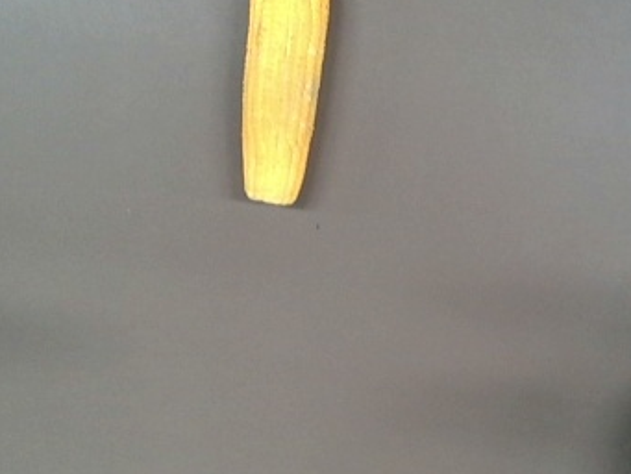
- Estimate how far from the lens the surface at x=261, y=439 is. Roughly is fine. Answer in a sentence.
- Looking through the camera, the surface at x=261, y=439 is about 56 cm away.
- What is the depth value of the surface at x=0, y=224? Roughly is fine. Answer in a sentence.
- From the lens, the surface at x=0, y=224 is about 54 cm away.
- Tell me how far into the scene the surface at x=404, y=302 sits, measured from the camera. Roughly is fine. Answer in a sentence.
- The surface at x=404, y=302 appears at a camera distance of 54 cm.
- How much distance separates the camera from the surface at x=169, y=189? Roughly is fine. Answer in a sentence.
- The range from the camera to the surface at x=169, y=189 is 53 cm.
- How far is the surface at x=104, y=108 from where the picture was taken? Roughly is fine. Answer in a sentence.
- The distance from the camera to the surface at x=104, y=108 comes out to 52 cm.
